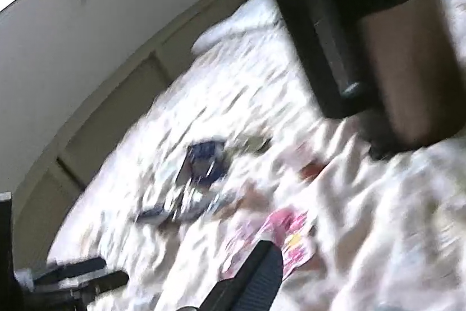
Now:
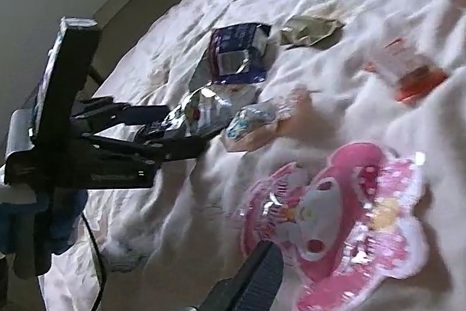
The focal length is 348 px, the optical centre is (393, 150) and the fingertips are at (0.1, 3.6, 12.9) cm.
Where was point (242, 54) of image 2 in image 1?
[209, 161]
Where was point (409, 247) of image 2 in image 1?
[305, 251]
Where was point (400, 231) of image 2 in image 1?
[302, 245]
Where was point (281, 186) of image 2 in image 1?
[241, 236]
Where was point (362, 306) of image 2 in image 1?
[284, 282]
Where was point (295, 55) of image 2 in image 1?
[243, 160]
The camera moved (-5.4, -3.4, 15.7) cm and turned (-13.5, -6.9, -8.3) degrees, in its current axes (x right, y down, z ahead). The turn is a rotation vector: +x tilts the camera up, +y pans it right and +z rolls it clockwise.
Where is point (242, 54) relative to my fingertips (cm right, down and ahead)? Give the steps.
Match in image 1: (209, 161)
Lens distortion: too large to triangulate
Estimated depth ≈ 28.0 cm
Right of the camera ≈ -13.4 cm
Down from the camera ≈ -8.6 cm
Offset = (right, down, depth) − fingertips = (-13.4, -8.6, 28.0) − (0.1, 3.6, 12.9) = (-13.5, -12.2, 15.1) cm
Would closing now pinch that exact spot? no
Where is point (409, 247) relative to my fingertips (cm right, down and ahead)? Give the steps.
Match in image 1: (305, 251)
Lens distortion: too large to triangulate
Estimated depth ≈ 15.0 cm
Right of the camera = (x − centre x) × depth / focal length = (409 − 393) × 15.0 / 348 = 0.7 cm
Down from the camera = (y − centre y) × depth / focal length = (247 − 150) × 15.0 / 348 = 4.2 cm
Offset = (right, down, depth) − fingertips = (0.7, 4.2, 15.0) − (0.1, 3.6, 12.9) = (0.6, 0.6, 2.1) cm
Would closing now pinch that exact spot? no
